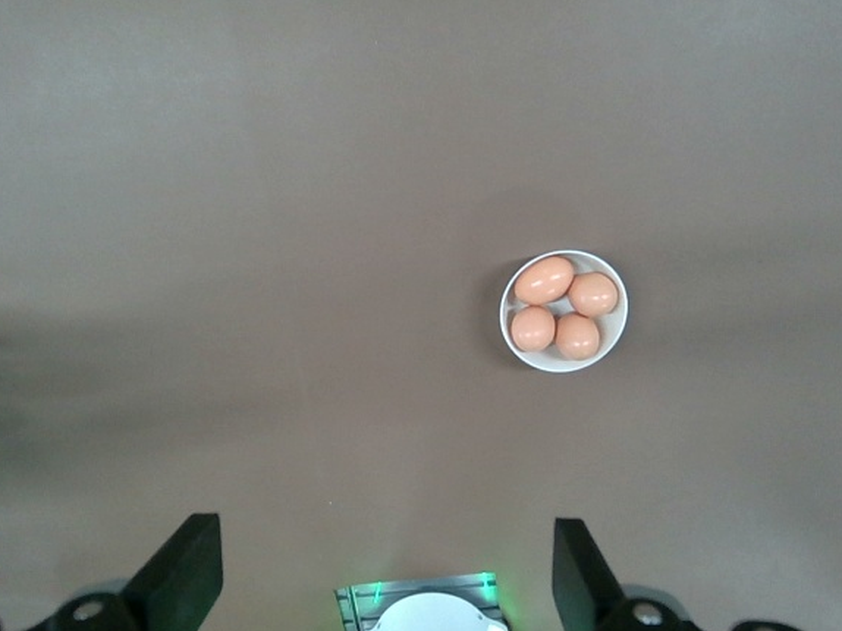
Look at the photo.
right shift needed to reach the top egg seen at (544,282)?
Yes
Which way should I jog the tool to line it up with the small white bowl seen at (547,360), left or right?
Right
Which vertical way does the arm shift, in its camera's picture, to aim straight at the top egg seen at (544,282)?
Up
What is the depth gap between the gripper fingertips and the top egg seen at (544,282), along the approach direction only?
367 millimetres
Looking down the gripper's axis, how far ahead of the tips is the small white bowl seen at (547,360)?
379 millimetres
